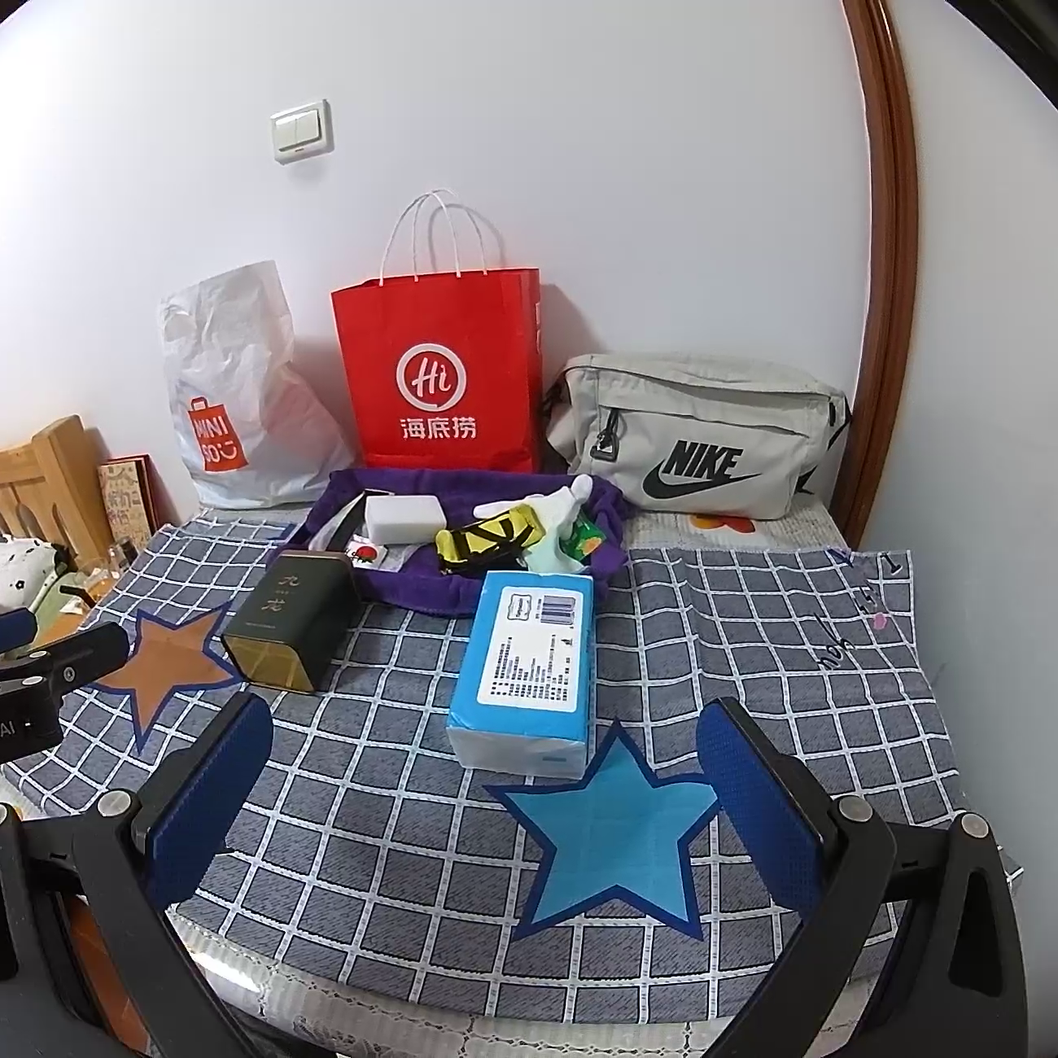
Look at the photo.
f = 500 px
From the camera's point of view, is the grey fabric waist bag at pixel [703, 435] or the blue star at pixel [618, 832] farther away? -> The grey fabric waist bag.
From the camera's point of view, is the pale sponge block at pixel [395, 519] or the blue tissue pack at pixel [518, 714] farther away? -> The pale sponge block.
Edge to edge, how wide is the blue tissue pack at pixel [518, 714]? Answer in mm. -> 89 mm.
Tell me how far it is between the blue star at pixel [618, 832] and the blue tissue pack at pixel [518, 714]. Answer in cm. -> 10.5 cm.
